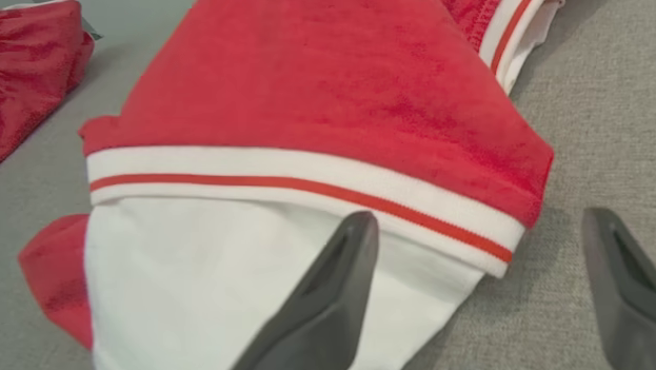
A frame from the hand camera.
- Which one is less deep in the scene, pixel x=601, y=246 or pixel x=176, y=238? Use a full sentence.
- In this photo, of pixel x=601, y=246 and pixel x=176, y=238, the one closer to the camera is pixel x=601, y=246.
- What's the distance from my viewpoint to pixel x=512, y=81? Use a full sentence.
- The camera sees pixel x=512, y=81 at a depth of 8.2 in.
- distance from camera to pixel x=390, y=58? Use a full sentence.
- In camera coordinates, pixel x=390, y=58 has a depth of 6.4 in.
- what is distance of pixel x=135, y=208 to the camera
Use a full sentence.
- From the viewpoint of this photo, pixel x=135, y=208 is 7.2 in away.
- closer to camera: pixel x=524, y=62 or pixel x=273, y=104? Use a full sentence.
- Measured from the camera, the closer of pixel x=524, y=62 and pixel x=273, y=104 is pixel x=273, y=104.
